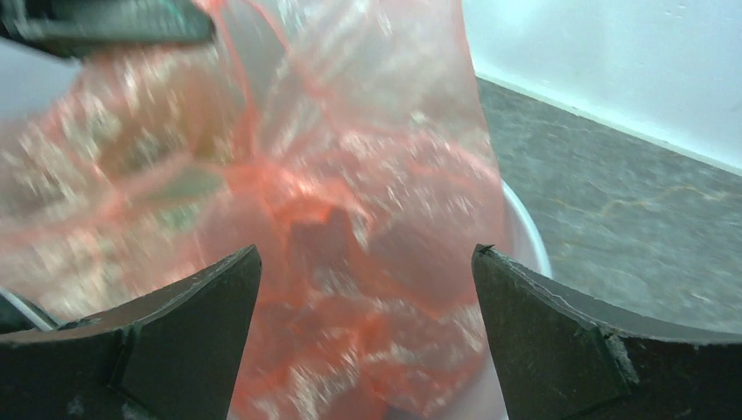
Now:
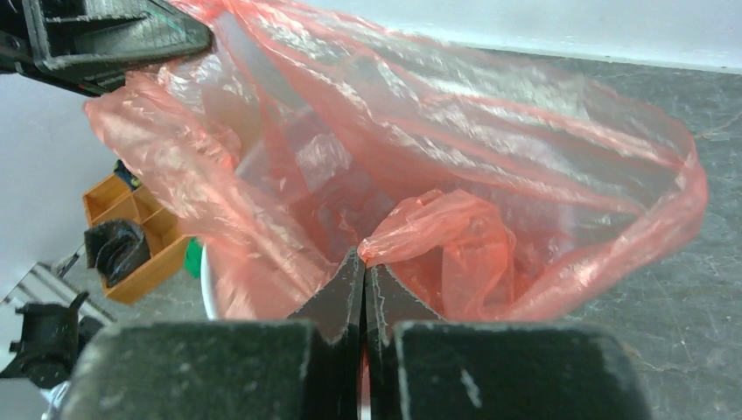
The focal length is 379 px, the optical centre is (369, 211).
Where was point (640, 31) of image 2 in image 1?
[606, 93]
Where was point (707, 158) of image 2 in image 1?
[640, 225]
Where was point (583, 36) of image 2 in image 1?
[557, 84]
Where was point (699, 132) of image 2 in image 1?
[638, 199]
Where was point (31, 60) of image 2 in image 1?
moved
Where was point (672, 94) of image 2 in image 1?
[622, 159]
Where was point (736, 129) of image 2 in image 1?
[666, 203]
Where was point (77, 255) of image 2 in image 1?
out of view
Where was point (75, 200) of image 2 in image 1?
out of view
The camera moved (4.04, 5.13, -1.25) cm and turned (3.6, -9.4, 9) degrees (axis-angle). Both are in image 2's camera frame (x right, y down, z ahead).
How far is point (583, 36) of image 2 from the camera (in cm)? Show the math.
Match in image 1: (557, 84)
Lens distortion: small
Without the rotation = (557, 84) rotated by (-3.6, 9.4, -9) degrees = (613, 64)
Disparity in x = 613 − 583 = 30 px
Pixels from centre = 613 − 369 = 244 px
Depth = (focal length × move right − pixels from centre × move ahead) ÷ disparity = (379 × 4.04 − 244 × (-1.25)) ÷ 30 = (1531.16 − (-305)) ÷ 30 = 1836.16 ÷ 30 = 61.2 cm
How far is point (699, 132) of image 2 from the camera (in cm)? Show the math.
Match in image 1: (638, 199)
Lens distortion: small
Without the rotation = (638, 199) rotated by (-3.6, 9.4, -9) degrees = (739, 169)
Disparity in x = 739 − 699 = 40 px
Pixels from centre = 739 − 369 = 370 px
Depth = (focal length × move right − pixels from centre × move ahead) ÷ disparity = (379 × 4.04 − 370 × (-1.25)) ÷ 40 = (1531.16 − (-462.5)) ÷ 40 = 1993.66 ÷ 40 = 49.8 cm
